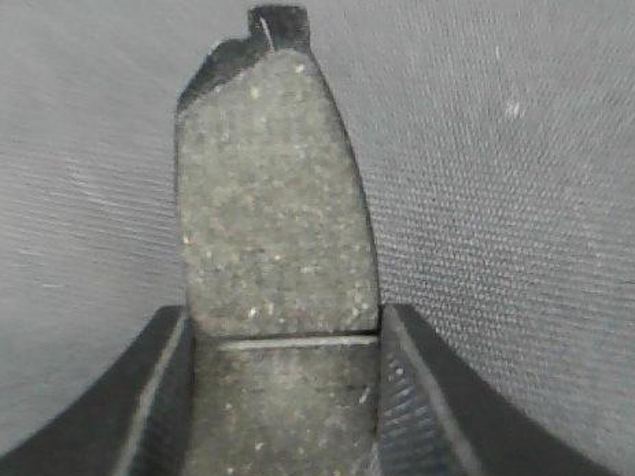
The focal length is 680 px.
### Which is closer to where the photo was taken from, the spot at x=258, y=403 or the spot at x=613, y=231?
spot at x=258, y=403

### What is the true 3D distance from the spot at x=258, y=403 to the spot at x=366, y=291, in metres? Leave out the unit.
0.027

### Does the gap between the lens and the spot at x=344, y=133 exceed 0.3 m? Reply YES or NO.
NO

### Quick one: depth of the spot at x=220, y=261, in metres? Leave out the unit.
0.119

